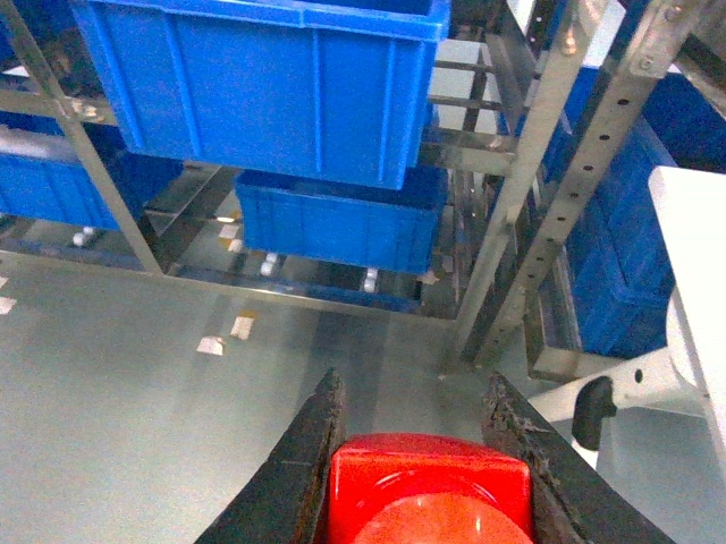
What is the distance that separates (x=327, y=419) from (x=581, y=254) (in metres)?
0.874

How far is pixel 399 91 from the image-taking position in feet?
1.355

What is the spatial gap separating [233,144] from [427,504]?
474 mm

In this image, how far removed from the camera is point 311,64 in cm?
40.3

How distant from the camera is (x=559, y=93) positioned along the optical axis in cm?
52.5

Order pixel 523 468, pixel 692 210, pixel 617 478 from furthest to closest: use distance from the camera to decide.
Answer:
1. pixel 617 478
2. pixel 692 210
3. pixel 523 468

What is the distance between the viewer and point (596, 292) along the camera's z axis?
2.508 feet

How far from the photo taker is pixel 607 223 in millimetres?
769

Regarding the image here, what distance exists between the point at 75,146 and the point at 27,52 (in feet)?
0.497

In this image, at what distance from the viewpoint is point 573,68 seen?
1.647ft

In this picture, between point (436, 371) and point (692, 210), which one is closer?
point (692, 210)

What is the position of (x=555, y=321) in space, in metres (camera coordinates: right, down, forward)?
(0.336, 0.074, 0.841)

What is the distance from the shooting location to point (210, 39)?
400 mm

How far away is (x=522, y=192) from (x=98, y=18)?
52.9cm

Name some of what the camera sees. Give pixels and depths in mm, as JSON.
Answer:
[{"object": "red block", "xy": [425, 494], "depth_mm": 66}]

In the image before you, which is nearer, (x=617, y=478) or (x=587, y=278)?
(x=587, y=278)

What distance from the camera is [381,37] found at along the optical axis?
38.0 cm

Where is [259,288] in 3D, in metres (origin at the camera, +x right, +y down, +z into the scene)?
(-0.235, 0.015, 0.945)
